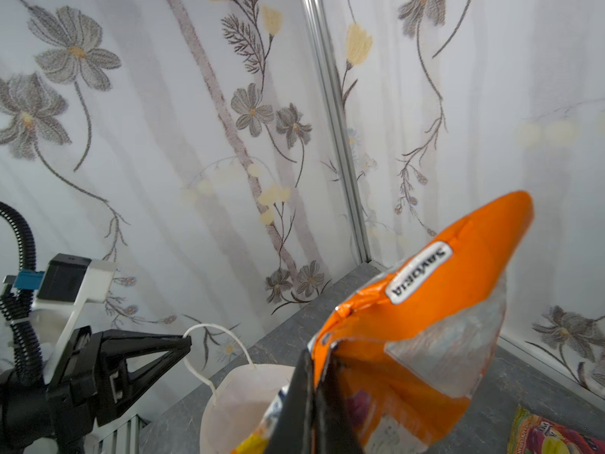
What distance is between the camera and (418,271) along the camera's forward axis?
9.6cm

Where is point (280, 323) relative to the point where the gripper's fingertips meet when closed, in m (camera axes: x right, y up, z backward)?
(-0.065, -0.218, -0.670)

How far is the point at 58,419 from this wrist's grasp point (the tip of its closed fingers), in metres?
0.25

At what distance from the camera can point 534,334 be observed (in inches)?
18.31

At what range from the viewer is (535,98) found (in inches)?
12.98

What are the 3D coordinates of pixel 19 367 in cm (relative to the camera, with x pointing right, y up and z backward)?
(-23.0, -10.6, -21.9)

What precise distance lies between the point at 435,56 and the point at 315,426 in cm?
51.1

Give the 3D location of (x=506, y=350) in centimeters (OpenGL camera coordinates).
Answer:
(40.4, -22.8, -50.0)

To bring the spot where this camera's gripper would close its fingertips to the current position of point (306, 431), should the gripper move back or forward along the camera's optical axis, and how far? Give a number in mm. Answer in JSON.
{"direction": "back", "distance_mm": 32}

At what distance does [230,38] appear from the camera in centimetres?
51.0

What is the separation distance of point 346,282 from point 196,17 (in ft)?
2.27

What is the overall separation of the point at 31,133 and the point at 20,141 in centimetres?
2.0

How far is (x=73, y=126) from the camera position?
443mm

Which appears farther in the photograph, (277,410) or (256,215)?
(256,215)

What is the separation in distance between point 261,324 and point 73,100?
0.60 meters

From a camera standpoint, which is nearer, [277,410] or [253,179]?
[277,410]

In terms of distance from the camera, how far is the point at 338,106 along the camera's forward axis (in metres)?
0.64

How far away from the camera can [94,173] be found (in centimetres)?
47.2

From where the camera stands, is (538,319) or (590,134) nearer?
(590,134)

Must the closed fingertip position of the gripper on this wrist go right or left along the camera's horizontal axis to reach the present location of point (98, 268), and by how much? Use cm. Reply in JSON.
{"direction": "left", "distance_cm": 18.7}

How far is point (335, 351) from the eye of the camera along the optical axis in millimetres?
87

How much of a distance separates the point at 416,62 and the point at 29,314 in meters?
0.59

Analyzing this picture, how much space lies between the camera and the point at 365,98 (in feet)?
1.86

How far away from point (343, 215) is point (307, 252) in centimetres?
15.1

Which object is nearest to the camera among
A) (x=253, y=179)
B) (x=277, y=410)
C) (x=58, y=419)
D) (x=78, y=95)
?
(x=277, y=410)

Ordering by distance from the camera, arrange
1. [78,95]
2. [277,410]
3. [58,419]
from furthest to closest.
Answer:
[78,95], [58,419], [277,410]

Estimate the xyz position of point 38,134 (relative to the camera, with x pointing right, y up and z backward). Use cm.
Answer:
(-43.1, 14.0, -42.7)
